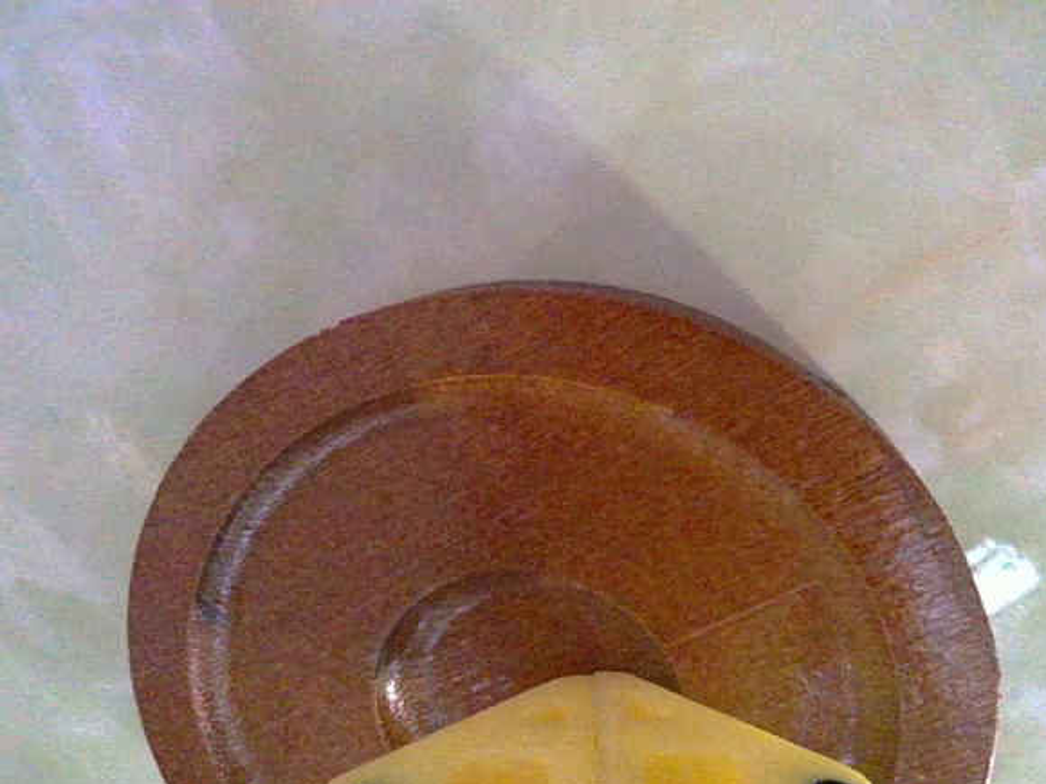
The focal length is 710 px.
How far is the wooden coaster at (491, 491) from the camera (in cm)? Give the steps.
True size: about 9.9 cm
Opposite edges: (134, 572), (969, 574)
Size in the image = sqrt((969 - 134)^2 + (574 - 572)^2) = 835 px
Depth = focal length * true size / size in the image = 710 * 9.9 / 835 = 8.4 cm
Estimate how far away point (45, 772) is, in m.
0.117
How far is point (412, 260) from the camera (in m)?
0.084
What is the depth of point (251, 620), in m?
0.090
